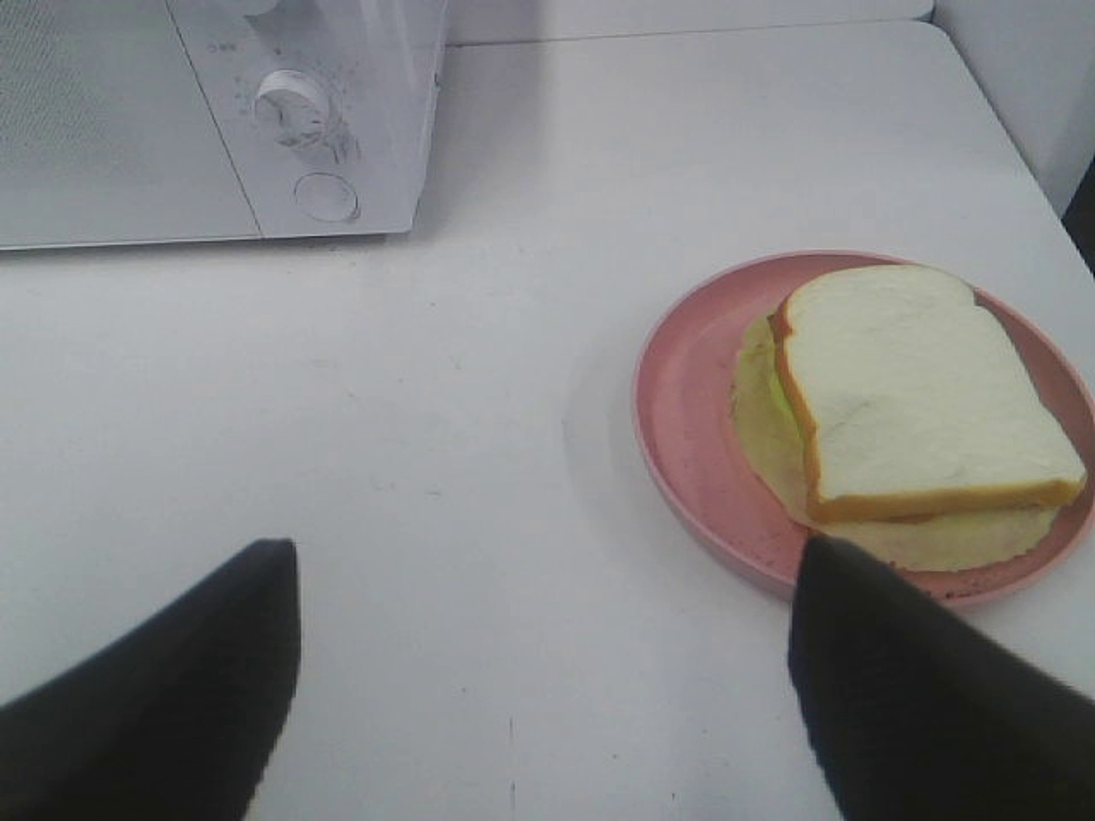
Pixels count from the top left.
How wide do my fingers need to spread to hold the round button at (325, 195)?
=> 35 mm
From where this photo was taken, how far away is the plate at (690, 445)?
=> 421 mm
Find the depth of the power knob at (295, 110).
=> 436 mm
How much distance separates the camera from the round button at (325, 195)?
=> 498 mm
